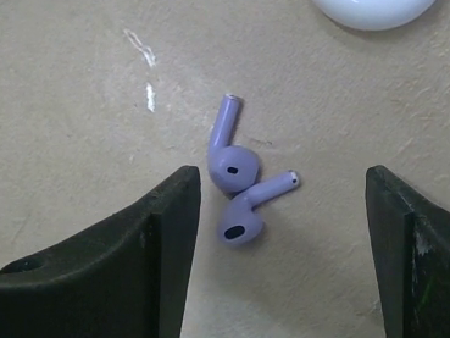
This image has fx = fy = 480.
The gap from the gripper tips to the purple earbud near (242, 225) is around 2 centimeters.
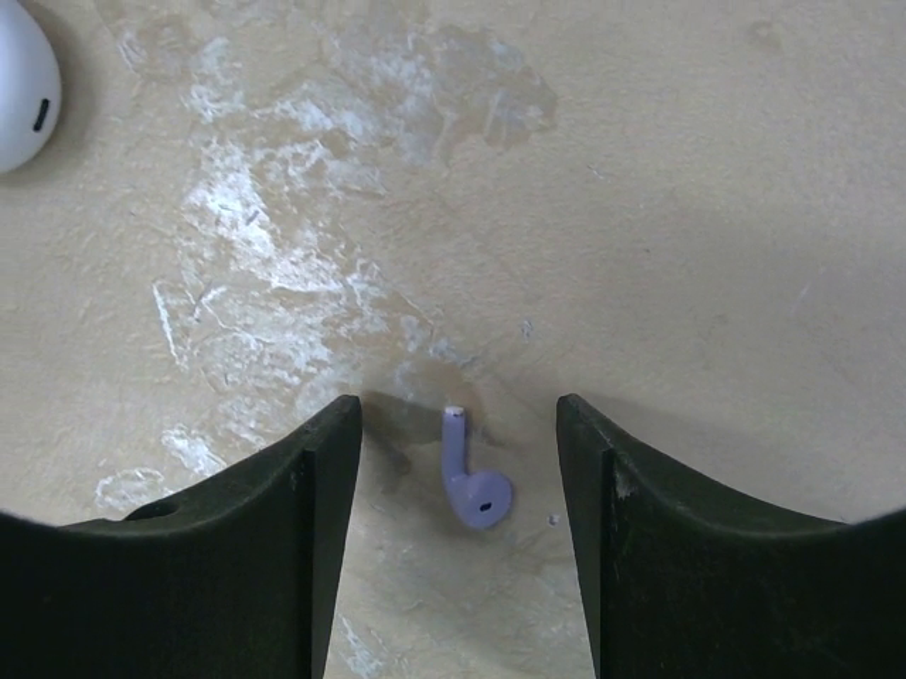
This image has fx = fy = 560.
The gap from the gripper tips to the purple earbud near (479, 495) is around 3 centimeters.
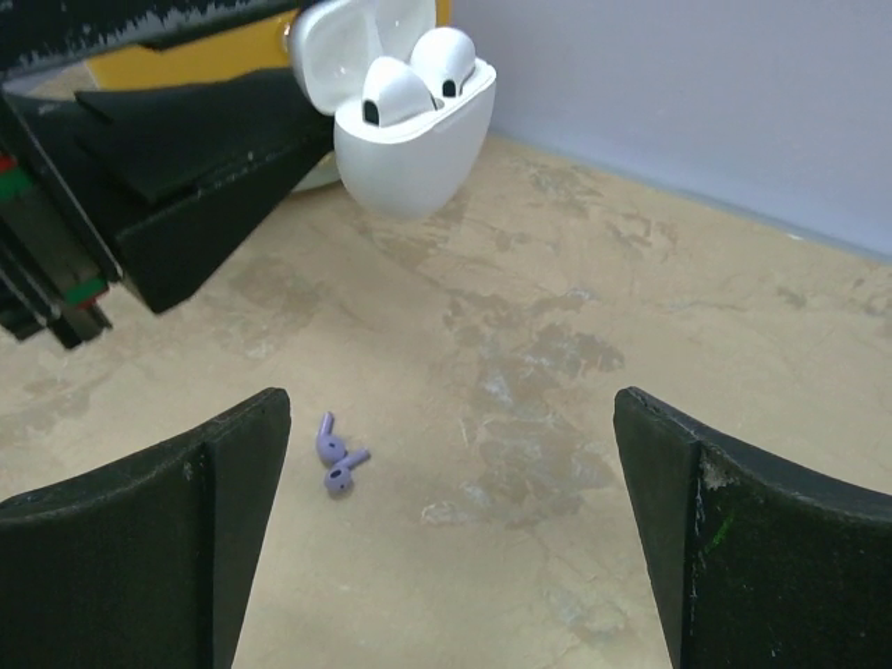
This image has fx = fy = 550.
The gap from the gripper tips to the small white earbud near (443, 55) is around 9 centimeters.
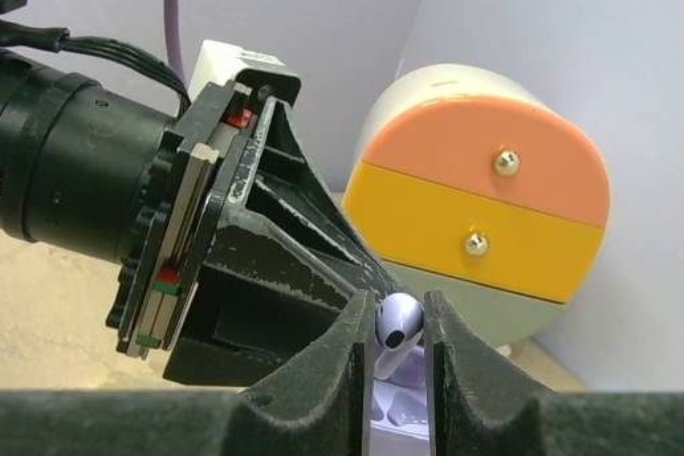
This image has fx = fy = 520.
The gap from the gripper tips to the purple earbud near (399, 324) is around 1 centimeter.
